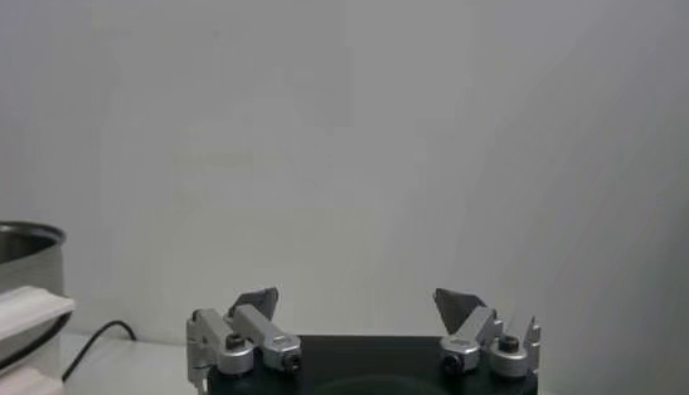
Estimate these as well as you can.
The z-distance from the camera to point (204,209) is 60.5 centimetres.
Point (20,393) and point (639,127) sit about 65.1 centimetres from each other.
Point (472,228) sits 53.8 centimetres from the camera.
Depth-wise, of point (367,263) and point (20,393), the nearer is point (20,393).
